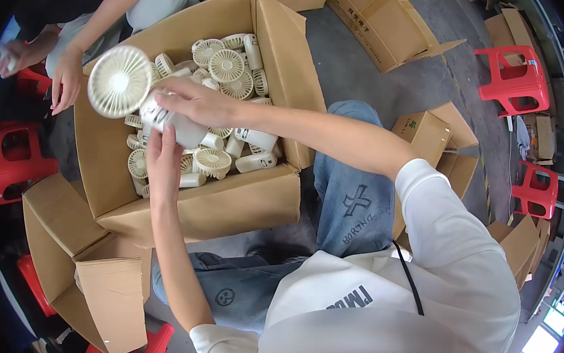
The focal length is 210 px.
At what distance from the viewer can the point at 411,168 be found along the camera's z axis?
0.24 metres

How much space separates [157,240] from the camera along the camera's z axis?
25.7cm

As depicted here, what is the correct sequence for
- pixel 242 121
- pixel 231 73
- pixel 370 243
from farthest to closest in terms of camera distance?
pixel 231 73 → pixel 370 243 → pixel 242 121

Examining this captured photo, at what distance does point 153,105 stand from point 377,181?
360 mm

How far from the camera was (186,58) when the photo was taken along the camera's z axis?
19.09 inches

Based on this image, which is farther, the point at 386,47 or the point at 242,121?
the point at 386,47

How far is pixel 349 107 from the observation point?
313 millimetres

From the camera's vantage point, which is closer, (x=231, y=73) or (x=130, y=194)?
(x=231, y=73)

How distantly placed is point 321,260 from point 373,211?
126mm

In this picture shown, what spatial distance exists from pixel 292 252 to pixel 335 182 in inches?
15.49

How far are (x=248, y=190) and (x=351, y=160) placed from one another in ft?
0.69

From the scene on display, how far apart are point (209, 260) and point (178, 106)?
0.33 metres

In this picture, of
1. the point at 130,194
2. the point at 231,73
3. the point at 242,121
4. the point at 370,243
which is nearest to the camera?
the point at 242,121

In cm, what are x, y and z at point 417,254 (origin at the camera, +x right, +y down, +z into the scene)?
(18.2, 10.4, 22.1)

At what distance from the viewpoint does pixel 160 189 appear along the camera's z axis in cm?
25.0

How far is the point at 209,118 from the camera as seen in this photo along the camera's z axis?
232mm

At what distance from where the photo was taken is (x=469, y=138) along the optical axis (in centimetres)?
45.3

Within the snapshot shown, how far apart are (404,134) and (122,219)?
0.83m

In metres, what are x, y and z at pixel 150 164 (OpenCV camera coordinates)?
(-0.182, -0.018, 0.244)

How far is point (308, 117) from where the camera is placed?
0.828ft

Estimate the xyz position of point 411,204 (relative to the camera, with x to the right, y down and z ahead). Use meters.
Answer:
(0.166, 0.036, 0.228)

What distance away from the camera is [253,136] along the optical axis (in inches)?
19.55
